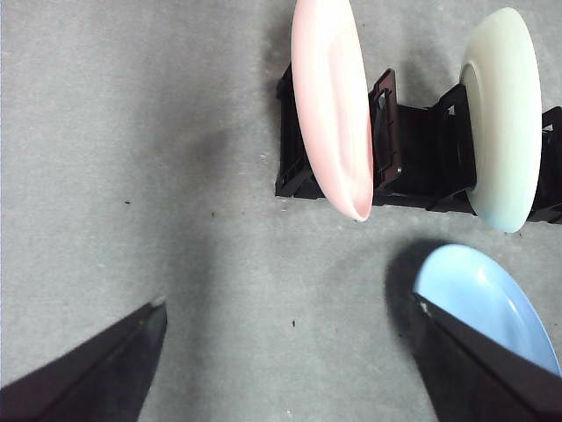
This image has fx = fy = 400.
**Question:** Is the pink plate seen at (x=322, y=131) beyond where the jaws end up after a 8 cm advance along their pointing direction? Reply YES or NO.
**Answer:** YES

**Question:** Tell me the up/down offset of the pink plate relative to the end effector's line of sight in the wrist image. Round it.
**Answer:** 3 cm up

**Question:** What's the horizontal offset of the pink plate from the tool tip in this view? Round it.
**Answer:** 2 cm to the right

